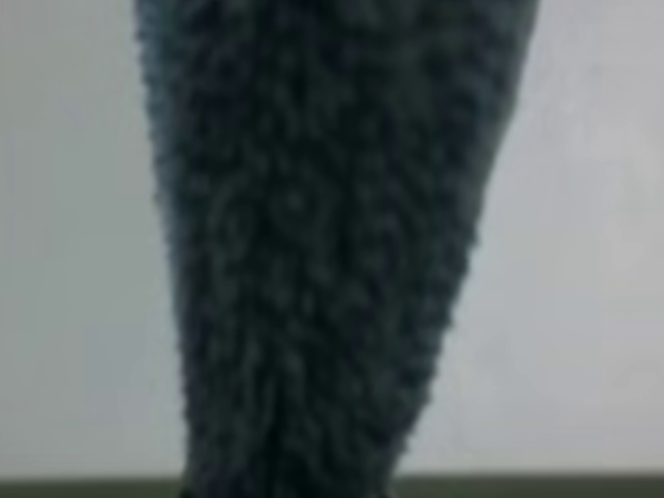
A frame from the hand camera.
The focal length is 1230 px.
**Question:** What's the distance from my viewpoint to the point at (x=31, y=92)?
**Answer:** 26.5 centimeters.

**Question:** Does the gap between the lens and the point at (x=154, y=440) exceed 49 centimeters? Reply YES or NO.
**Answer:** NO.

**Question:** What's the distance to the point at (x=517, y=254) from the camera position?
**Answer:** 25.9 centimeters.

**Question:** Give the depth of the point at (x=488, y=470) relative to the camera.
**Answer:** 29.1 centimeters.

